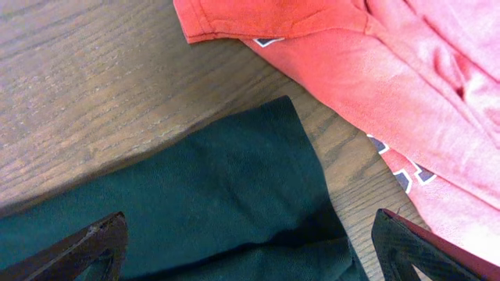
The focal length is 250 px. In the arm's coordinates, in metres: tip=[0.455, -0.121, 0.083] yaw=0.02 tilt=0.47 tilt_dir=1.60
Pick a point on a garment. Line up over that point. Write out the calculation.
Garment: at (223, 201)
Going straight down, the gripper lands at: (248, 193)
Error right in the picture: about -0.018 m
Error up in the picture: about -0.007 m
Picture right, in the arm's axes = (cos(yaw), sin(yaw)) = (cos(0.02), sin(0.02)) = (1.000, 0.020)
Picture up, in the arm's axes = (-sin(yaw), cos(yaw)) = (-0.020, 1.000)
Move = error right * picture right + error up * picture up = -0.018 * (1.000, 0.020) + (-0.007) * (-0.020, 1.000) = (-0.018, -0.007) m
New position = tip + move = (0.455, -0.121) + (-0.018, -0.007) = (0.437, -0.128) m
Distance to move = sqrt((-0.018)^2 + (-0.007)^2) = 0.019 m
Lined up already (within 0.02 m)? 0.019 < 0.02, so yes
